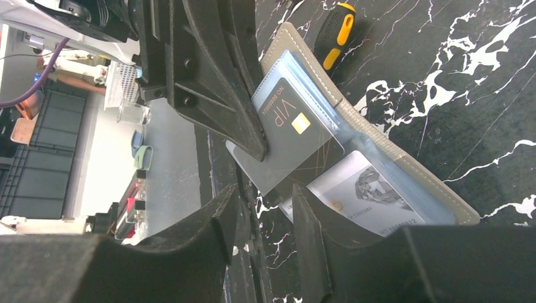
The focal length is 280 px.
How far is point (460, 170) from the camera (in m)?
0.179
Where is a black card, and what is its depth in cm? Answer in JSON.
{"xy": [306, 151], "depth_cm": 15.8}
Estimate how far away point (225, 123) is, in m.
0.190
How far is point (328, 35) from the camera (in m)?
0.265
